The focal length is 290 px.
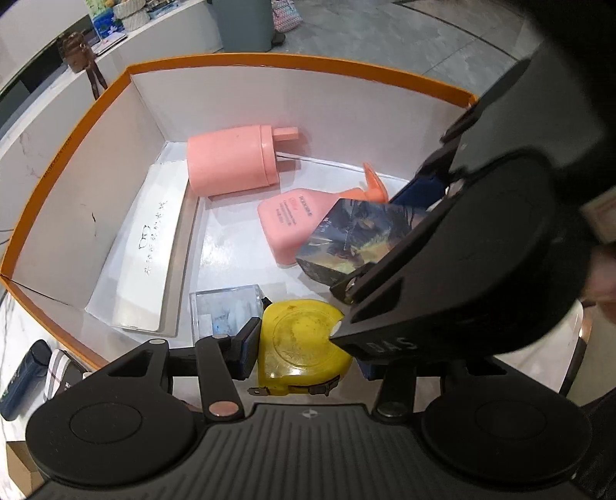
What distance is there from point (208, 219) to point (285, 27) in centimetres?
132.9

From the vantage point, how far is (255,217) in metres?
0.235

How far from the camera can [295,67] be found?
0.547 ft

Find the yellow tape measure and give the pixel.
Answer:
(300,339)

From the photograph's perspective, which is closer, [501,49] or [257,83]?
[257,83]

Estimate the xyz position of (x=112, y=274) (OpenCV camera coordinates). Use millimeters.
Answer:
(-179, 16, 217)

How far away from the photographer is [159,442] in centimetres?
4.3

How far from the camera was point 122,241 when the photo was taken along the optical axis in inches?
9.04

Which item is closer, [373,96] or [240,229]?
[373,96]

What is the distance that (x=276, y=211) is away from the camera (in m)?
0.190

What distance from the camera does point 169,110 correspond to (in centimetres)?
22.7

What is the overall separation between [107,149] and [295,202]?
0.577 ft

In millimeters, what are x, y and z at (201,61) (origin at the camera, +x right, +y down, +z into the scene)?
(-82, -149, 171)

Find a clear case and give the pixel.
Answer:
(225, 307)

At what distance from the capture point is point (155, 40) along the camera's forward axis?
2.542 ft

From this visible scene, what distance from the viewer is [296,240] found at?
0.189 meters

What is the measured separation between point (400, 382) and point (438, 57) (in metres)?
1.426

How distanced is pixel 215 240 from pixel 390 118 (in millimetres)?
168

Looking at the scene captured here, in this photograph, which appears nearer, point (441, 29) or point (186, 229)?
point (186, 229)
